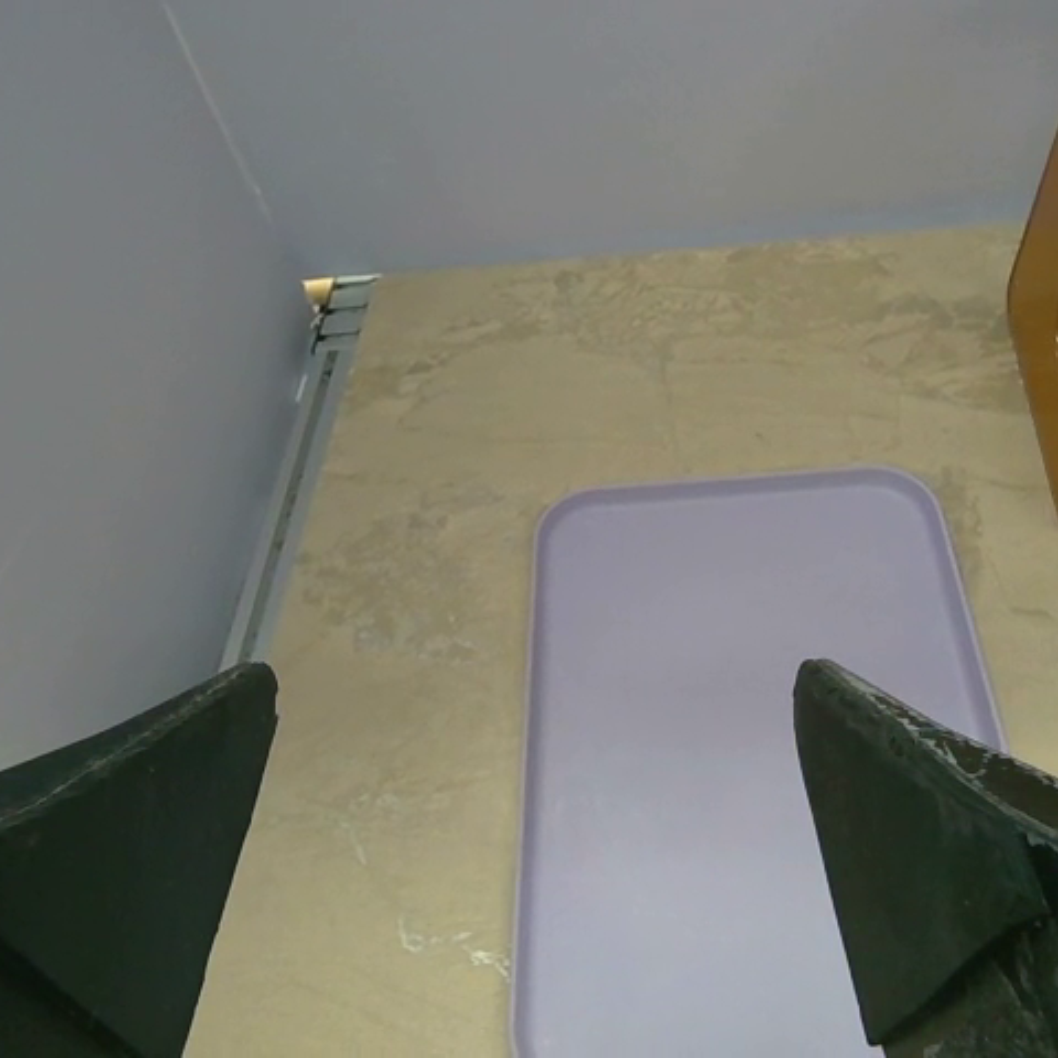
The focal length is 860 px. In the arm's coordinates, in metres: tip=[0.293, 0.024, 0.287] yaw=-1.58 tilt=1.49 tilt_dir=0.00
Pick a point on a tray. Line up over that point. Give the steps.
Tray: at (673, 915)
Where the gripper would land: (652, 980)
Gap right in the image ≈ 0.010 m
Gap up in the image ≈ 0.026 m
Image right, in the arm's axes = (cos(yaw), sin(yaw)) = (cos(-1.58), sin(-1.58)) = (-0.009, -1.000)
Image up, in the arm's axes = (-sin(yaw), cos(yaw)) = (1.000, -0.009)
Move = gap right · image right + gap up · image up = 0.010 · (-0.009, -1.000) + 0.026 · (1.000, -0.009) = (0.026, -0.010) m
Goal = tip + move = (0.293, 0.024) + (0.026, -0.010) = (0.319, 0.014) m
Length of the move = √(0.026² + (-0.010)²) = 0.028 m
Lined up before moving (within 0.02 m)? 0.028 ≥ 0.02, so no
